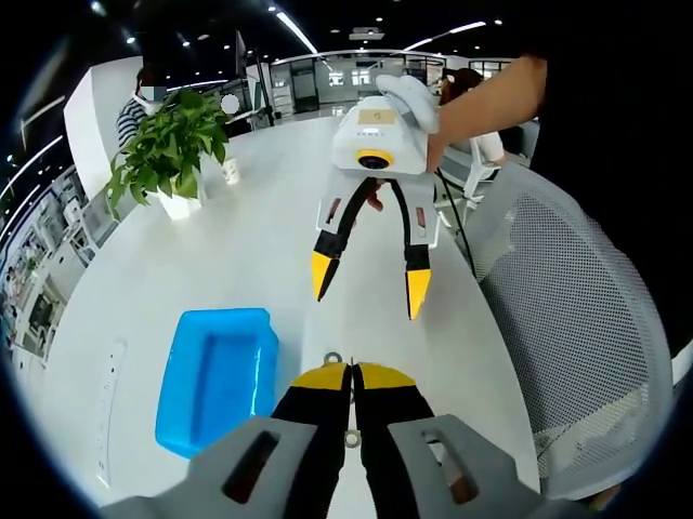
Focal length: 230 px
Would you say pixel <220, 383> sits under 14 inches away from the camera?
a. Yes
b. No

a

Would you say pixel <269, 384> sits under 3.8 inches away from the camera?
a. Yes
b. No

b

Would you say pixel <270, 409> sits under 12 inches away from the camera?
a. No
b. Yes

b

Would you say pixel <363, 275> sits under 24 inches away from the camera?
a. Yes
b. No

a

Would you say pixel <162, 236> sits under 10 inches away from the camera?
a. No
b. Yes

a

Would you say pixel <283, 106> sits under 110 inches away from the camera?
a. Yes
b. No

b

